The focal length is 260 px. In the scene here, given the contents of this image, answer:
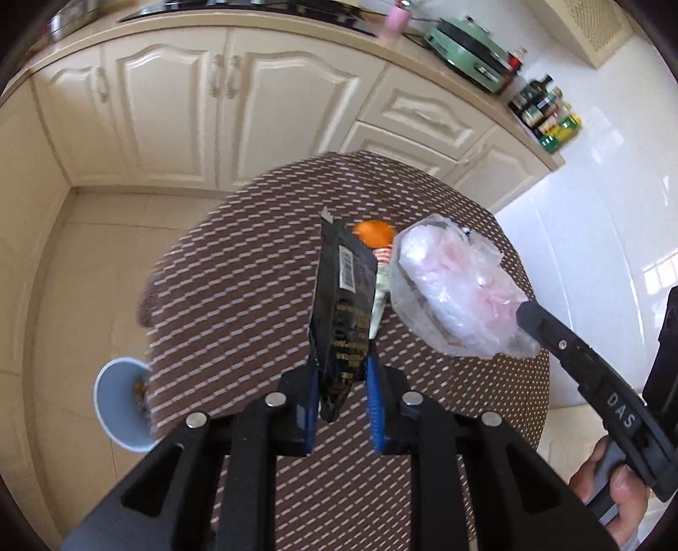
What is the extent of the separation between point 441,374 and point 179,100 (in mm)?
899

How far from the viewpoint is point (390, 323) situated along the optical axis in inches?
10.02

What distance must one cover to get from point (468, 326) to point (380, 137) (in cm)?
77.8

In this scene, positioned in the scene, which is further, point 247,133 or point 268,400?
point 247,133

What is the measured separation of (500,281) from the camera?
0.439 ft

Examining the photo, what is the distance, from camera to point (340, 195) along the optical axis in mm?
292

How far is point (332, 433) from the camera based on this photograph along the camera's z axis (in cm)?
19.6

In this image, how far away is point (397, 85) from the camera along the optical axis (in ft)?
1.802

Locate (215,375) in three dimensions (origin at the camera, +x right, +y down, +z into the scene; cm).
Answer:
(-10.0, 7.4, 18.1)

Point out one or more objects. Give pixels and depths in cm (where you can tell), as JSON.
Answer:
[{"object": "black snack wrapper", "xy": [344, 314], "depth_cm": 10.5}, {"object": "brown patterned table", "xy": [237, 297], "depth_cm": 21.1}, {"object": "blue bin", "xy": [121, 407]}]

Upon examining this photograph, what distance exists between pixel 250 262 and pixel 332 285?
5.75 inches

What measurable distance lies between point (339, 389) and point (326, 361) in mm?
14

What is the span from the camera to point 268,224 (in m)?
0.247

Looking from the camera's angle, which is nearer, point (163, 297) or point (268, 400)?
point (268, 400)

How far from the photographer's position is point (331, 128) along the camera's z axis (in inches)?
27.61

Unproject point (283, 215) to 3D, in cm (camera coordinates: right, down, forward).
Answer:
(-5.9, -6.8, 25.6)

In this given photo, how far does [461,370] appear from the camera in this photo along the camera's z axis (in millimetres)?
265

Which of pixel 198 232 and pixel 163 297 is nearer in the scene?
pixel 163 297
